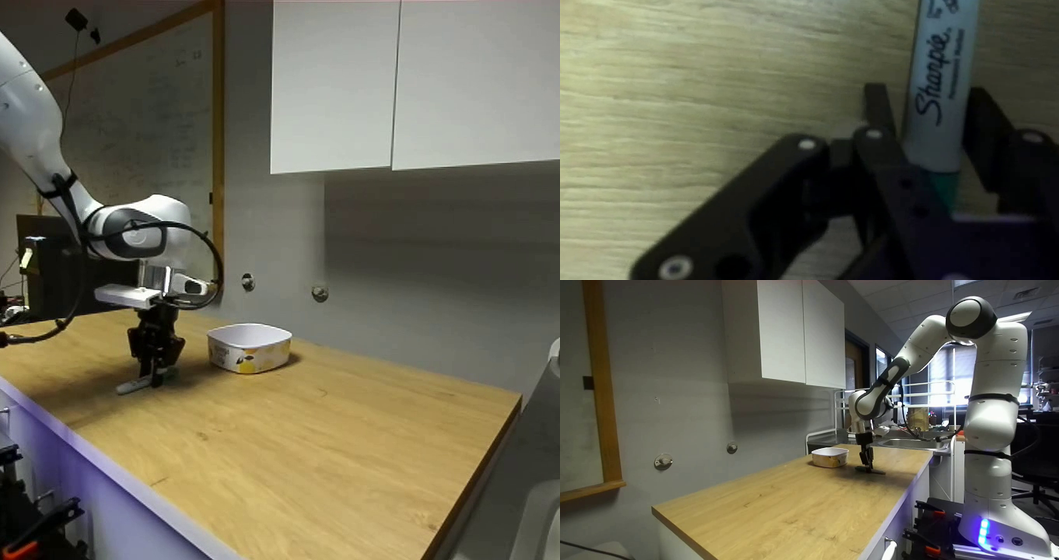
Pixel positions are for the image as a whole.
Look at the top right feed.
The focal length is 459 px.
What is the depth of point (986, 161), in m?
0.142
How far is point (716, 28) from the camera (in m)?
0.173
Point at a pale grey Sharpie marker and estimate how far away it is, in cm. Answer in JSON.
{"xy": [945, 36], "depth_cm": 15.3}
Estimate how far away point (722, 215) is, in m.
0.093
